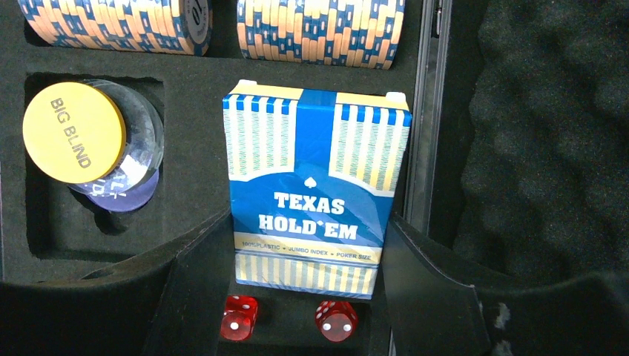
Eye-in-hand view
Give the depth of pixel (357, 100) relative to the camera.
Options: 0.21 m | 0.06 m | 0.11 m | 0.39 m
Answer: 0.11 m
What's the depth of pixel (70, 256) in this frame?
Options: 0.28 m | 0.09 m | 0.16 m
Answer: 0.16 m
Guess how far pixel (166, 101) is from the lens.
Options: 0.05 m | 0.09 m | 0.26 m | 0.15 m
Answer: 0.15 m
